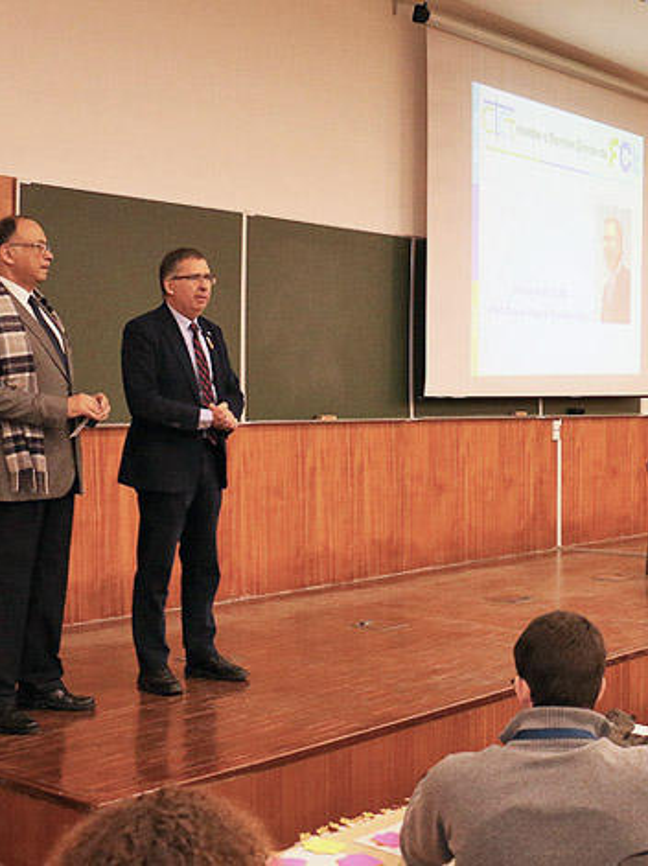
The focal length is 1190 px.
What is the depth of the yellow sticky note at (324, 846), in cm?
235.5
